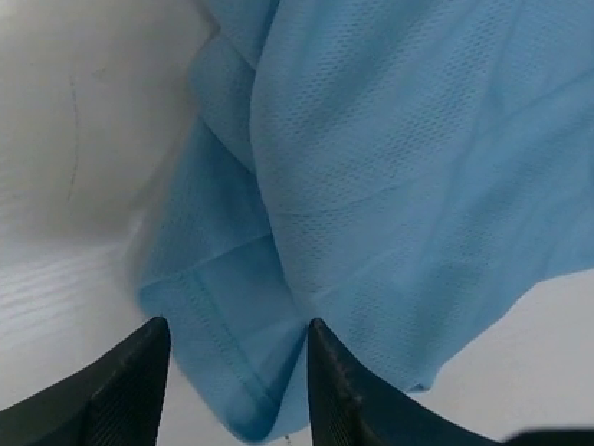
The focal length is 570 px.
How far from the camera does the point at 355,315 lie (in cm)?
18.3

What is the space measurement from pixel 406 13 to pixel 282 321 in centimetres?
10.8

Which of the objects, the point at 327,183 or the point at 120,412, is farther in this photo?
the point at 327,183

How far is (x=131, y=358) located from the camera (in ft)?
0.35

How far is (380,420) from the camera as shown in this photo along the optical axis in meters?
0.08

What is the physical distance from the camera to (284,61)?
137 millimetres

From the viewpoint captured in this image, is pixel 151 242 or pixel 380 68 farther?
pixel 151 242

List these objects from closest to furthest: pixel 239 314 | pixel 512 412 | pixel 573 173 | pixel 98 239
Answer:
1. pixel 98 239
2. pixel 239 314
3. pixel 573 173
4. pixel 512 412

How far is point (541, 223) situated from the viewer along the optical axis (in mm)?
224

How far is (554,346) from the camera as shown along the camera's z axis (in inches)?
10.54

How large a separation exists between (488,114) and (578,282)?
12.0cm

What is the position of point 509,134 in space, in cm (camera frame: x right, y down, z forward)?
(7.1, -2.9, 19.6)

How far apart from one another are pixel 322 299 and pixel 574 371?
178mm

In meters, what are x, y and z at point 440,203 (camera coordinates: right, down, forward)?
(0.045, -0.006, 0.181)

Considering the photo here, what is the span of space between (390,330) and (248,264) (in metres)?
0.05

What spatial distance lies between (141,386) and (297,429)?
12.1cm

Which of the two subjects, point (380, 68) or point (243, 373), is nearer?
point (380, 68)

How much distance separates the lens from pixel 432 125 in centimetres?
15.6

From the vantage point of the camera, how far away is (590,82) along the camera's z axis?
20.3 centimetres

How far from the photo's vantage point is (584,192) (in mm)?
228

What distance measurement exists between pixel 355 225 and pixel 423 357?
0.222ft

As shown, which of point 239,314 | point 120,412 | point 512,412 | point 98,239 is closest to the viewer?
point 120,412

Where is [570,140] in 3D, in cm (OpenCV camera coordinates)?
(9.7, -2.9, 21.1)
